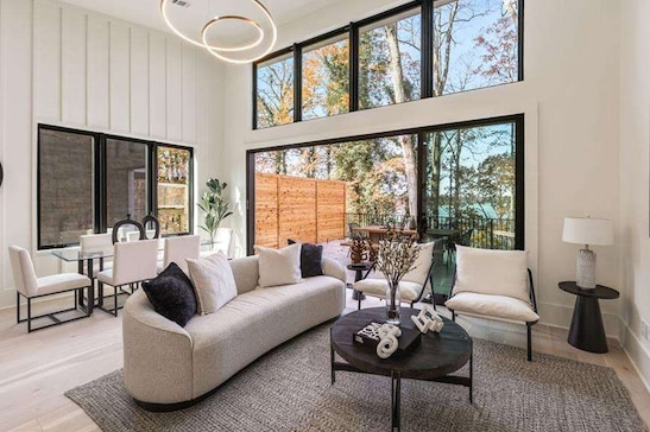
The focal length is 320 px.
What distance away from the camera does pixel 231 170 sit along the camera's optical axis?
21.2ft

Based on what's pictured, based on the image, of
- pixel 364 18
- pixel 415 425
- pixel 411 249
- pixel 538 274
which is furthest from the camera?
pixel 364 18

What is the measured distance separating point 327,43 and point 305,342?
14.6ft

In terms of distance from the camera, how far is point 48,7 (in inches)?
179

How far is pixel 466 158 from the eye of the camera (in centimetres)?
372

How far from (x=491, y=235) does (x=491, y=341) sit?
1190 millimetres

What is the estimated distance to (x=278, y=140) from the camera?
557 centimetres

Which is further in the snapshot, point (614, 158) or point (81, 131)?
point (81, 131)

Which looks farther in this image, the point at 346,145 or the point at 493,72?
the point at 346,145

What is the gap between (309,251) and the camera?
3845mm

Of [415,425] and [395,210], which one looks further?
[395,210]

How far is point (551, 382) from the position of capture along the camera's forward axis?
229 centimetres

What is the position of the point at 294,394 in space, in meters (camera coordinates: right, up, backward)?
(-0.20, -1.22, -2.28)

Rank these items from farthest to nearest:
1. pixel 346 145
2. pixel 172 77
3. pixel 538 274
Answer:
1. pixel 346 145
2. pixel 172 77
3. pixel 538 274

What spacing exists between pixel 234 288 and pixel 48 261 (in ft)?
10.8

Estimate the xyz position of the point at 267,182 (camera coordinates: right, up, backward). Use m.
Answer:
(-1.08, 0.67, -6.29)

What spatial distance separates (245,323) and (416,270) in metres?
1.92

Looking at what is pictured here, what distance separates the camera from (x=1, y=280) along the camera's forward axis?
4.36 metres

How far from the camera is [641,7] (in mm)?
2336

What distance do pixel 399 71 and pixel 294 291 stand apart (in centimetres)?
321

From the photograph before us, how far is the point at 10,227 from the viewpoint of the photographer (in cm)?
439

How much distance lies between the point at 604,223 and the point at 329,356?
260 centimetres

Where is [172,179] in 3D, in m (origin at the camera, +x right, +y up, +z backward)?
(-2.71, 0.67, -5.99)
